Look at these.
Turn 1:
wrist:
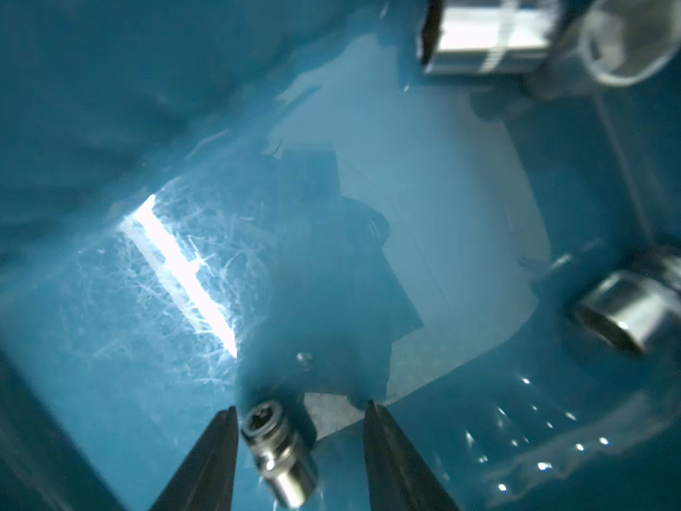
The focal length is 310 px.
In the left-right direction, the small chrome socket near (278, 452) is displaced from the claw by 0.6 cm to the left.
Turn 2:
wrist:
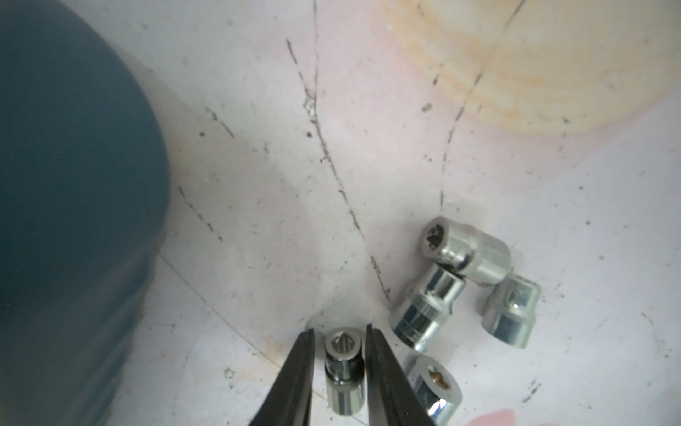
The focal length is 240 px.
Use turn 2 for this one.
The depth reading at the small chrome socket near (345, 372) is 8.7 cm.
